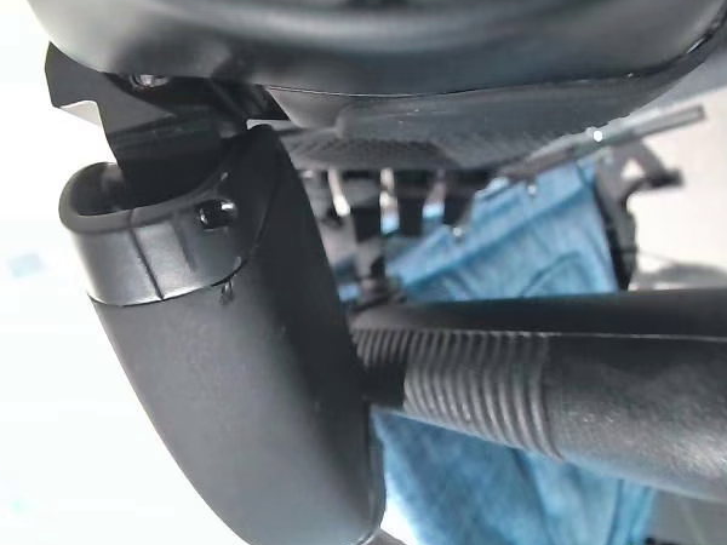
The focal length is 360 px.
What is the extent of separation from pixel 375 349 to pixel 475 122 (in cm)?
7.7

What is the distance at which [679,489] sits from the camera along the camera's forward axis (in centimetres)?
8.2

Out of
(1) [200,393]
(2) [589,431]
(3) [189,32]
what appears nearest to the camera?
(3) [189,32]

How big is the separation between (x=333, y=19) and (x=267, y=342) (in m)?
0.047

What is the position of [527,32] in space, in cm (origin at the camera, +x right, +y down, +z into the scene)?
(2.1, -3.1, 4.8)

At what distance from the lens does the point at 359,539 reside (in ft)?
0.306

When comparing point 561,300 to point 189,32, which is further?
point 561,300

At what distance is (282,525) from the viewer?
0.087 metres

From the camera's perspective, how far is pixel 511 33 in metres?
0.047

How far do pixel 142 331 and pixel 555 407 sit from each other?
0.310 ft

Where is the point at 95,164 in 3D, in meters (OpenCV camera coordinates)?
(-0.049, -0.020, 0.068)

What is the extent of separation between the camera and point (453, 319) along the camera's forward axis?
0.125 metres

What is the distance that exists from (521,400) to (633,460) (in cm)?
2.7

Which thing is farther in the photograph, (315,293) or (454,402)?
(454,402)

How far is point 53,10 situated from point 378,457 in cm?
10.1

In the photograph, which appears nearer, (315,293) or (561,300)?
(315,293)

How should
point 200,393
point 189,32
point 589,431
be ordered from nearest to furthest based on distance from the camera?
point 189,32
point 200,393
point 589,431

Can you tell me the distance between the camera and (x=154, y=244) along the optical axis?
2.09 inches

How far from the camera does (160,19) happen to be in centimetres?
4.4

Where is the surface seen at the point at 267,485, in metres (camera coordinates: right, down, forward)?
(-0.020, 0.045, 0.077)

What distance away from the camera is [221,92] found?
53 mm

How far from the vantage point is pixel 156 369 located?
0.206 ft

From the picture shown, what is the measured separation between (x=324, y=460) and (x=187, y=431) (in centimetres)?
2.7
